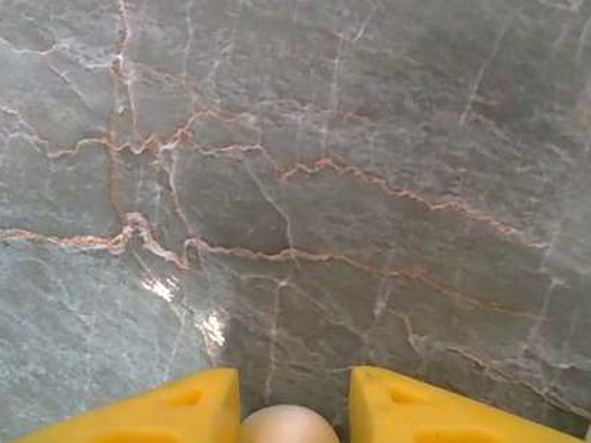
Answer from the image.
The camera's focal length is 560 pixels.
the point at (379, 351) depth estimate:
9 cm
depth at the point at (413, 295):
9 cm
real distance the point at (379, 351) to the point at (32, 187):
7 cm
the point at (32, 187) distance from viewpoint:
11 cm
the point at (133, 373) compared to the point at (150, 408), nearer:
the point at (150, 408)
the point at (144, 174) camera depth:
10 cm
